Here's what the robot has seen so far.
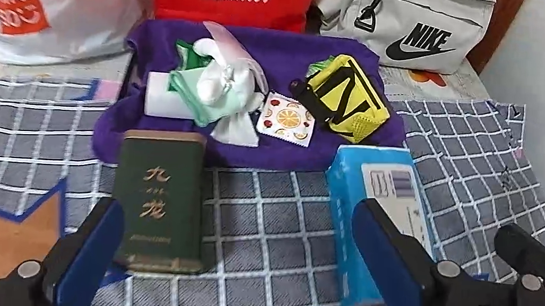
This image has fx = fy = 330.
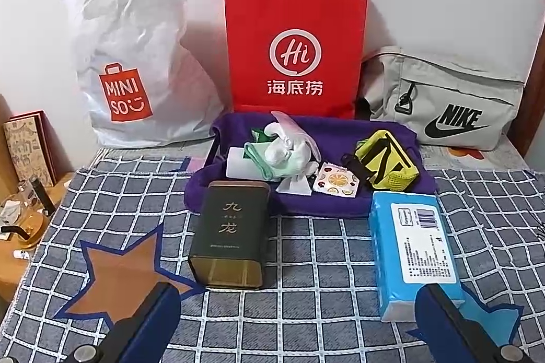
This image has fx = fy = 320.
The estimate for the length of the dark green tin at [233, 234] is five inches.
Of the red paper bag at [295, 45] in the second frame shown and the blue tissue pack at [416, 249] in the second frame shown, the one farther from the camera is the red paper bag.
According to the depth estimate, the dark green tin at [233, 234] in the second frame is thirteen inches from the camera.
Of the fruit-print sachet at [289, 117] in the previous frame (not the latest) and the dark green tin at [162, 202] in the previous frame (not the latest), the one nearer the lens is the dark green tin.
